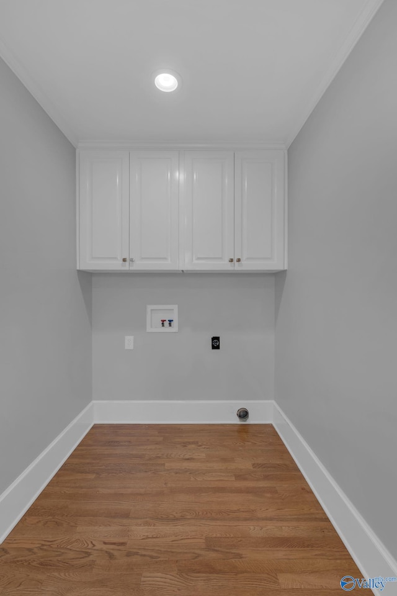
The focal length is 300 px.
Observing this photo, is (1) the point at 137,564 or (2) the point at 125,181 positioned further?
(2) the point at 125,181

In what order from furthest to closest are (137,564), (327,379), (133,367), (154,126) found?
(133,367) > (154,126) > (327,379) > (137,564)

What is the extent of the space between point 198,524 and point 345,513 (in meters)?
0.68

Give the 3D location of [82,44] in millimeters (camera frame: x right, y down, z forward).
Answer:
(-538, -1171, 1372)

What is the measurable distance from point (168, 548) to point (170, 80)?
7.47ft

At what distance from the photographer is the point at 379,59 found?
1147 millimetres

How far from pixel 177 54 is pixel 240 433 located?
245 cm

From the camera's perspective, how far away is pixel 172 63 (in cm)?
147

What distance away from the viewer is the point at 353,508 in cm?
129

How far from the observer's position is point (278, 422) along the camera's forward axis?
7.80ft

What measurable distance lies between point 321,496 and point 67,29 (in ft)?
8.39

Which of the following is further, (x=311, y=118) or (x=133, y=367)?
(x=133, y=367)

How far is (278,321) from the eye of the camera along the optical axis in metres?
2.46

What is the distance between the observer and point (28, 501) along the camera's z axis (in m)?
1.55

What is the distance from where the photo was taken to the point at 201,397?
2.55 meters

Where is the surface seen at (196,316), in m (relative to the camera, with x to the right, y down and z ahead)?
(-0.02, 0.16, 2.55)

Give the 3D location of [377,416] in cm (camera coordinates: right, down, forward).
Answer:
(69, 46, 115)

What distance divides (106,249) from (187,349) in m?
1.06

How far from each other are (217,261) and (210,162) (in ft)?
2.42

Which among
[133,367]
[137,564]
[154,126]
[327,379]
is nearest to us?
[137,564]

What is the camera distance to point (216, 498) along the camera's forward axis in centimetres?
162

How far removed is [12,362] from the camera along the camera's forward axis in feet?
4.78

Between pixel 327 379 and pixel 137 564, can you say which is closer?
pixel 137 564
